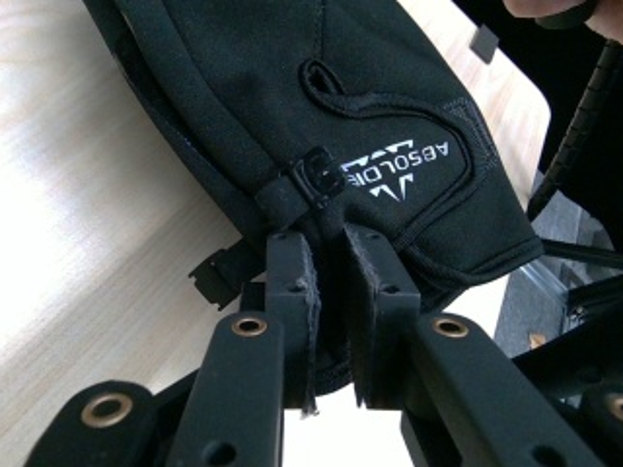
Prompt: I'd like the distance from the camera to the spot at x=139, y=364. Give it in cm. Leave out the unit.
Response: 13.4

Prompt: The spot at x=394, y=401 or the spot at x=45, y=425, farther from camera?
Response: spot at x=45, y=425

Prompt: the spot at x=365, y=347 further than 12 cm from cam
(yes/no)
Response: No.

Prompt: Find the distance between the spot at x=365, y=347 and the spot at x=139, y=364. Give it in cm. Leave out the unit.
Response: 8.8

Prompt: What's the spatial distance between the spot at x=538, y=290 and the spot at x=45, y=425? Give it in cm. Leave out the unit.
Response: 153.2

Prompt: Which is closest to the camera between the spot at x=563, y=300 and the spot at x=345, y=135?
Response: spot at x=345, y=135

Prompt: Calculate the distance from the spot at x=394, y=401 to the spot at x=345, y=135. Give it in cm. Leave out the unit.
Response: 6.7

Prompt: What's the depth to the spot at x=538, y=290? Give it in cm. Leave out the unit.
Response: 140.9

